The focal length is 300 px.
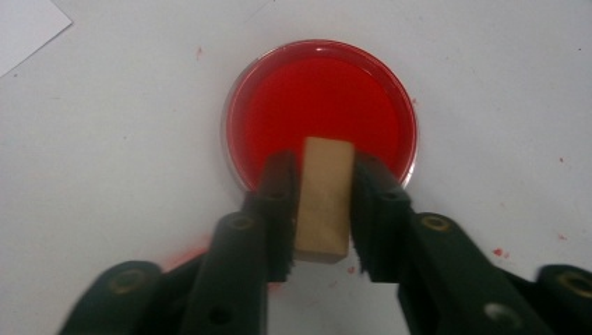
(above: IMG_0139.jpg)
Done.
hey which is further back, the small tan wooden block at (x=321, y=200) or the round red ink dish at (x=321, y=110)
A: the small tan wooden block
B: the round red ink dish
B

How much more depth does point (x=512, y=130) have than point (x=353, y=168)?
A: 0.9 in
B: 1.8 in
B

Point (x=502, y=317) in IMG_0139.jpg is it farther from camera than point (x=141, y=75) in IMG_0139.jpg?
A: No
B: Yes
A

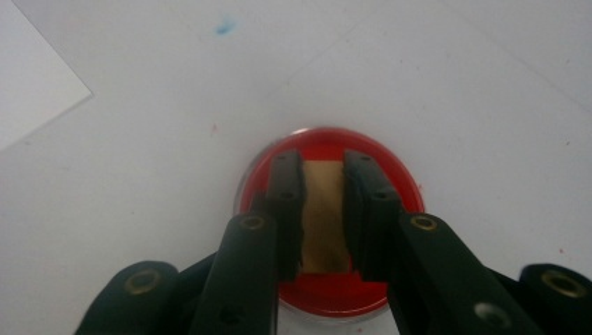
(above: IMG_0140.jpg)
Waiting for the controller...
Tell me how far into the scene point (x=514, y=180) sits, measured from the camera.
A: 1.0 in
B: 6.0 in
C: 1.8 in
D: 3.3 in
B

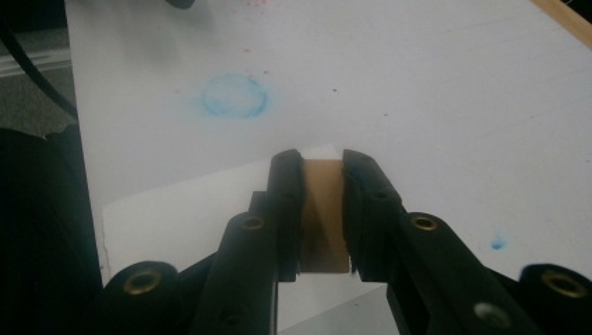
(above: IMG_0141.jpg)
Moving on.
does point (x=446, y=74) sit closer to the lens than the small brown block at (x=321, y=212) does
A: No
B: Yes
A

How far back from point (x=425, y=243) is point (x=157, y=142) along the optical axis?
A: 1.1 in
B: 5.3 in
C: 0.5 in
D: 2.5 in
B

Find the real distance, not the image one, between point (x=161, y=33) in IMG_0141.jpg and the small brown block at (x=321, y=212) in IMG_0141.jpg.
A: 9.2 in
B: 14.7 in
A

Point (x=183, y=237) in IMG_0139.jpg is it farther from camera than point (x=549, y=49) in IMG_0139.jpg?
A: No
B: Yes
A

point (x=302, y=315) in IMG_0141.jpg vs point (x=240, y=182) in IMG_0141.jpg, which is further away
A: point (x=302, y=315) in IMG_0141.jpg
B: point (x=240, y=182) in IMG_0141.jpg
B

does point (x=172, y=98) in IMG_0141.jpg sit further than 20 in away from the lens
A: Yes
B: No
B

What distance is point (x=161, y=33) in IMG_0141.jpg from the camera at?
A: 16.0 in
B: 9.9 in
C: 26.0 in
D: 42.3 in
B

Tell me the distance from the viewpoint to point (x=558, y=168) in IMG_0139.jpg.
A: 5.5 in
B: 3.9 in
A

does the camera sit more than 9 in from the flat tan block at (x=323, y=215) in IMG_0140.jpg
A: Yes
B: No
B

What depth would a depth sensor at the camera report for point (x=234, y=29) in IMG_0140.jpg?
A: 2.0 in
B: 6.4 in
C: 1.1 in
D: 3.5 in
B

